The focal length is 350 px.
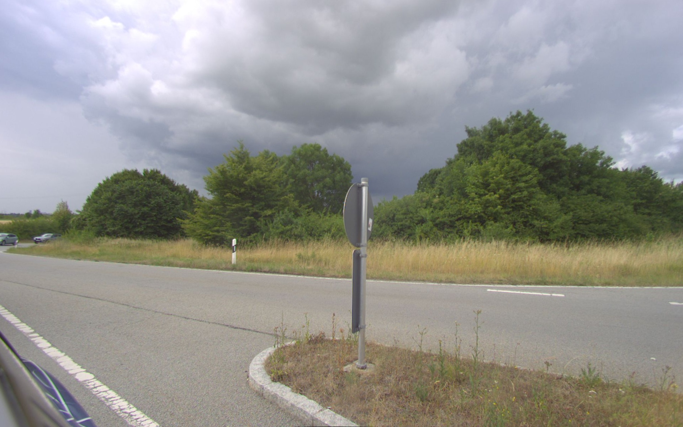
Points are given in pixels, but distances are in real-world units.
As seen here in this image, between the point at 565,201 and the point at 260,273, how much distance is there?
21310mm

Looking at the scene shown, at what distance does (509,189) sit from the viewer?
22.7 metres

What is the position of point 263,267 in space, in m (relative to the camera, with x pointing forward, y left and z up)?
(12.14, 2.49, -1.83)

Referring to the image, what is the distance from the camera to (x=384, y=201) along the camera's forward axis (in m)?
25.0

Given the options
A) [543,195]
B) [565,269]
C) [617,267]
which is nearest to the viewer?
[565,269]

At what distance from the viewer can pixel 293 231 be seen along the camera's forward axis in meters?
20.7

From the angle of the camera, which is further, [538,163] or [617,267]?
[538,163]

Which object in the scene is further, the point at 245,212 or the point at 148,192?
the point at 148,192

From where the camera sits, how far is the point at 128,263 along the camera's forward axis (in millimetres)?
15578

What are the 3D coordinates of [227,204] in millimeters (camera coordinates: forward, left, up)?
(21826, 6659, 476)

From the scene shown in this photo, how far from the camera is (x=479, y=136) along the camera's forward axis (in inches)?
1102

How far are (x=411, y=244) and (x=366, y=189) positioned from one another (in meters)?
15.0

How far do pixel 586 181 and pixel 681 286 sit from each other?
18362 mm

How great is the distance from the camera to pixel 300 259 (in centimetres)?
1399

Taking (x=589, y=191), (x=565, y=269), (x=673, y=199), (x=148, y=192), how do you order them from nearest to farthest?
1. (x=565, y=269)
2. (x=589, y=191)
3. (x=673, y=199)
4. (x=148, y=192)

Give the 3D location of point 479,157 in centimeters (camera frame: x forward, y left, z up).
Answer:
(2705, -1090, 406)

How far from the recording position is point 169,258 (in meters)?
16.5

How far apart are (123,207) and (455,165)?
28.9 m

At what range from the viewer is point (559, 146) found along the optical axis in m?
25.3

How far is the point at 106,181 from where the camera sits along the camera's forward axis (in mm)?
43094

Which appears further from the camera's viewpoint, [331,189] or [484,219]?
[331,189]

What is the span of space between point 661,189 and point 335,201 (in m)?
26.5

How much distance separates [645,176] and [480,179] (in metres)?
16.4
